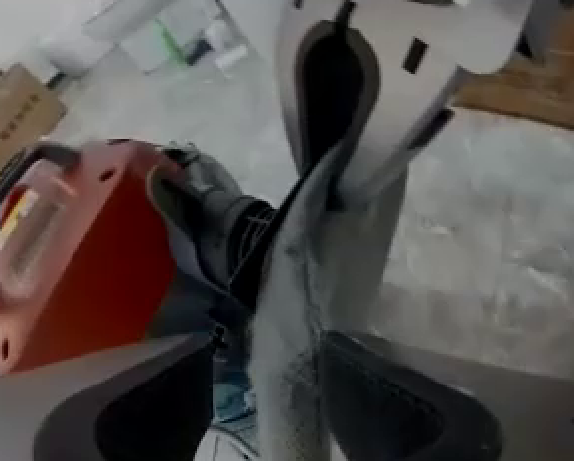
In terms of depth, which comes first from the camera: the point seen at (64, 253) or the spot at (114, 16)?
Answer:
The point seen at (64, 253).
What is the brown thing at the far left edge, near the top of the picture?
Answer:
It looks like a cardboard box with dark printing on it.
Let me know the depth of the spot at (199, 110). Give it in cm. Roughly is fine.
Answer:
Roughly 99 cm.
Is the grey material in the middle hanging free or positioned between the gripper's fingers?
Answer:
Its lower part is positioned between the gripper's two fingers.
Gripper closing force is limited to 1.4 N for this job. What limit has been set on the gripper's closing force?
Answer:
The closing force is limited to 1.4 N.
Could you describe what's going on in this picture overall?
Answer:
A gripper with dark-padded fingers reaches in from the bottom edge, with a grey, fabric-like piece between its fingers. A red-orange case or machine sits to the left and a pale grey slotted part is at the top, above a mottled grey floor. Boxes and other clutter are in the background at the upper left.
